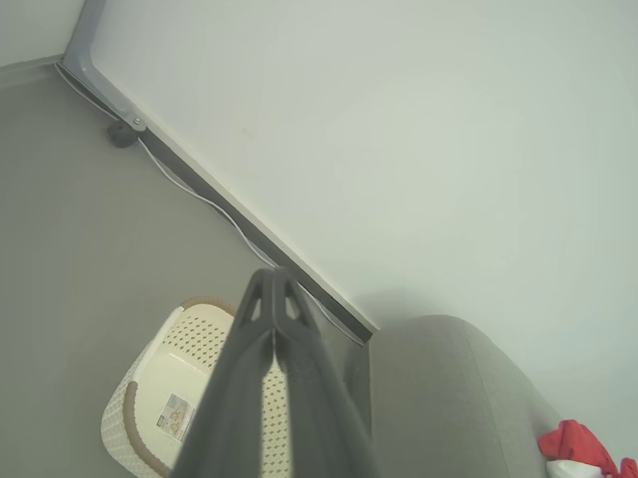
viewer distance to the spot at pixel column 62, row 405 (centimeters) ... 37.1
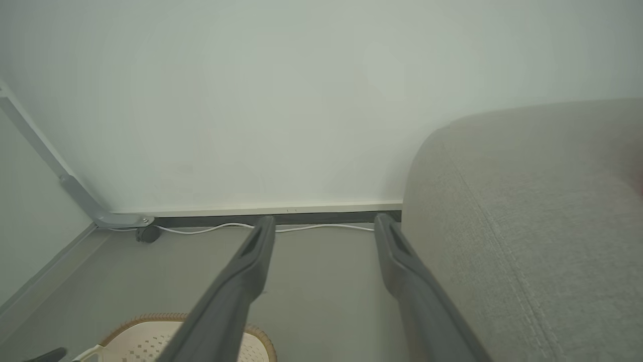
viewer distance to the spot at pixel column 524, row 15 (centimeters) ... 38.4
